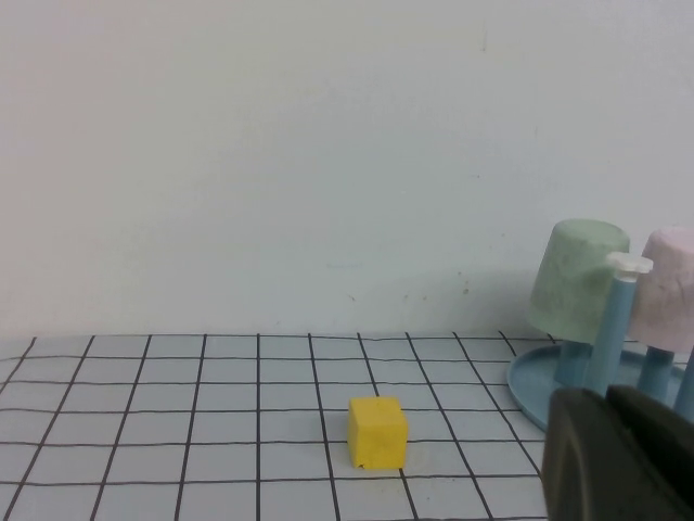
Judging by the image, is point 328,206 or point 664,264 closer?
point 664,264

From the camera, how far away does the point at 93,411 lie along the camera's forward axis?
1.620 feet

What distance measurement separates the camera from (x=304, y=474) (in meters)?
0.443

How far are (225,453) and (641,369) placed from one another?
368 millimetres

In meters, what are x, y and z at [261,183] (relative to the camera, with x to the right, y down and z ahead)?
(-0.077, -0.073, 0.581)

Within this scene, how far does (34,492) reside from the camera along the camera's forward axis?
40.8 cm

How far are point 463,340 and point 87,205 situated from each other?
0.370m

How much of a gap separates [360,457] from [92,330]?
29.8 cm

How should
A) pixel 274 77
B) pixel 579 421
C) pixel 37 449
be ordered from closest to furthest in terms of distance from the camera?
1. pixel 579 421
2. pixel 37 449
3. pixel 274 77

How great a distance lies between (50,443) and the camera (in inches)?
17.89

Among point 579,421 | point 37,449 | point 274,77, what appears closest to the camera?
point 579,421

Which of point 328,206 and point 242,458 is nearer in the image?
point 242,458

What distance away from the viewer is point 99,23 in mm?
516

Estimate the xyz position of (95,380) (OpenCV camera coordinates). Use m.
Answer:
(-0.203, 0.092, 0.534)

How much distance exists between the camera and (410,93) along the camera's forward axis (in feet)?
1.868

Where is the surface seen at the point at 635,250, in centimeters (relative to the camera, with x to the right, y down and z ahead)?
(28.3, -1.6, 65.5)

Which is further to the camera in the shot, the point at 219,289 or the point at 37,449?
the point at 219,289

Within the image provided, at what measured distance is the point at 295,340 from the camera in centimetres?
62.6

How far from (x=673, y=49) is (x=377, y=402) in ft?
1.344

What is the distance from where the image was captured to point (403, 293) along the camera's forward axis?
641 millimetres

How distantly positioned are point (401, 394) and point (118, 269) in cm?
27.3

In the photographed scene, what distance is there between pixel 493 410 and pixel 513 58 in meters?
0.299

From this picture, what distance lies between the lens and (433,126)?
58.3 cm
